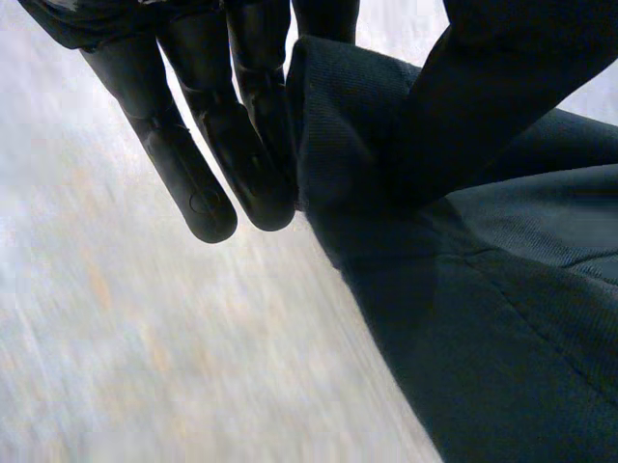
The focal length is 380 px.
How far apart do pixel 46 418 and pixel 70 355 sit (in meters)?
0.092

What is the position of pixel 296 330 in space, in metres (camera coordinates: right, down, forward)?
(-0.023, 0.167, 0.662)

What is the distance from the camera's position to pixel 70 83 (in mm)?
700

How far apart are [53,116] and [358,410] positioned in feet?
2.473

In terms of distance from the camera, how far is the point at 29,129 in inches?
26.26

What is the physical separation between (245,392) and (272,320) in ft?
0.404

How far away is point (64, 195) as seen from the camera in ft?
2.131

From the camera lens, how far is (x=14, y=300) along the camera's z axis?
23.55 inches

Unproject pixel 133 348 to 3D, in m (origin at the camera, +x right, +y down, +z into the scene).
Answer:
(-0.285, 0.185, 0.610)

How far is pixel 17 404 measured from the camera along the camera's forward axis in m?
0.565

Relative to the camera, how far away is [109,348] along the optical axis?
0.604 m

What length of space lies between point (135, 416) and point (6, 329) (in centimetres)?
24.3

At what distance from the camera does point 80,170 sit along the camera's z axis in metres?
0.665

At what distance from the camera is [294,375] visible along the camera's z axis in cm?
64.3

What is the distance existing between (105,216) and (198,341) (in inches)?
10.65

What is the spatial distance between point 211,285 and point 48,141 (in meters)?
0.389

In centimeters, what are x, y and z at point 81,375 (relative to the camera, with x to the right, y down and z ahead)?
(-35.8, 22.1, 58.8)

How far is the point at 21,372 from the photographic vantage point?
576 millimetres
